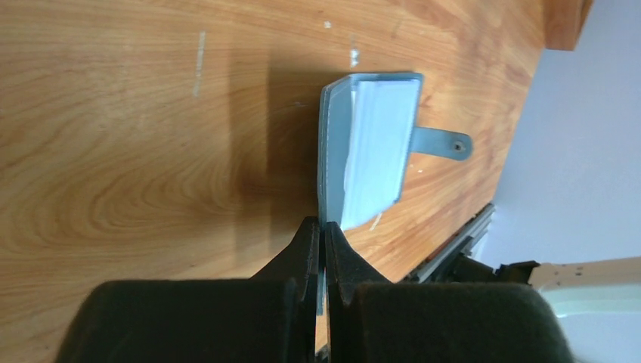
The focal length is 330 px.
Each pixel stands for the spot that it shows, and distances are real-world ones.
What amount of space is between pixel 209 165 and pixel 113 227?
39mm

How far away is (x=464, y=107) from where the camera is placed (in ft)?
1.179

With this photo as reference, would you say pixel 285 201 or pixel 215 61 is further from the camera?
pixel 285 201

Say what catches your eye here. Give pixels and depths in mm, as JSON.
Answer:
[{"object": "wallet", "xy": [370, 144], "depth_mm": 200}, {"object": "table", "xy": [136, 136], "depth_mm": 105}]

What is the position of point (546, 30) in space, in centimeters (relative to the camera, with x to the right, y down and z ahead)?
(38.7, -27.1, 56.8)

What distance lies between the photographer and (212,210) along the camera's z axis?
0.138 meters

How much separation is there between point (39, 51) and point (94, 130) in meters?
0.023

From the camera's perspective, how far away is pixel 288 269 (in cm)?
8.6

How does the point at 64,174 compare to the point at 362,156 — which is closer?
the point at 64,174

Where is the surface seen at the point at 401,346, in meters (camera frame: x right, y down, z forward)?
(0.007, 0.016, 0.031)

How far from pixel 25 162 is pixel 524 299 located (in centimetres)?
11.5

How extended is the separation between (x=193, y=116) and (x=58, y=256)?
61mm

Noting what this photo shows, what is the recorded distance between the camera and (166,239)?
12.6 cm

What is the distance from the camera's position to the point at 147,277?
0.410 feet

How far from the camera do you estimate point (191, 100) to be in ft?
0.379

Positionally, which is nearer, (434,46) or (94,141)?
(94,141)

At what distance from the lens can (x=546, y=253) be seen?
0.760 m

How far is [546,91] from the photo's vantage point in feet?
2.280
